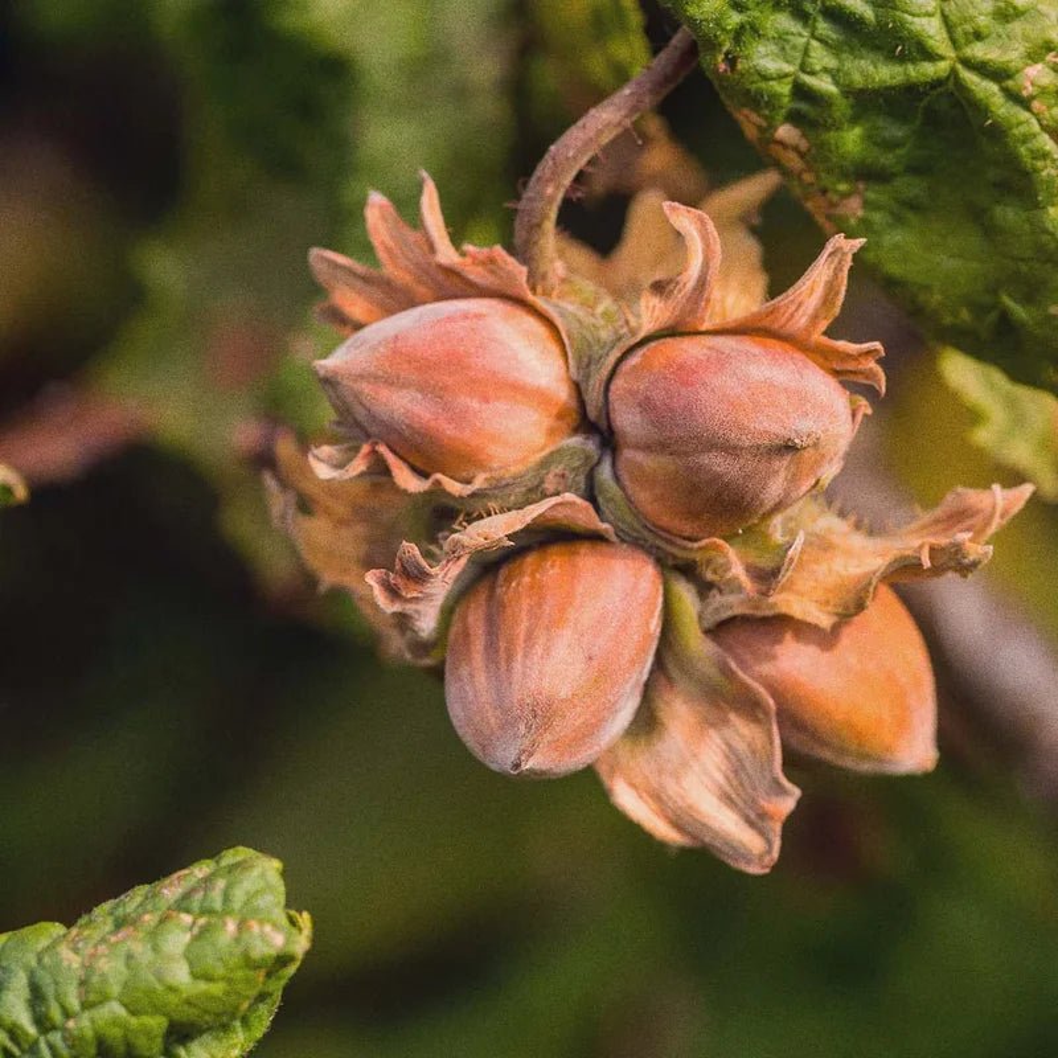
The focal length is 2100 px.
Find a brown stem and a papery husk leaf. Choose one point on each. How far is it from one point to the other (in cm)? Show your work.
Brown stem: pixel (586, 148), depth ≈ 15.6 cm
Papery husk leaf: pixel (848, 557), depth ≈ 15.4 cm
Offset in the image plane ≈ 3.6 cm
Depth offset = 15.6 - 15.4 = 0.2 cm
Straight-line distance = √(offset in the image plane² + depth offset²) = √(3.6² + 0.2²) = 3.6 cm
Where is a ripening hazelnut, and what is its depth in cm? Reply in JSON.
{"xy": [456, 385], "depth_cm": 14.8}
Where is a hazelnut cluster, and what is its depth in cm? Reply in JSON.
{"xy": [627, 515], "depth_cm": 14.9}
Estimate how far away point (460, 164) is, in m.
0.198
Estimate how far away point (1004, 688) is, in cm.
19.2
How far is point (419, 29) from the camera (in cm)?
19.7
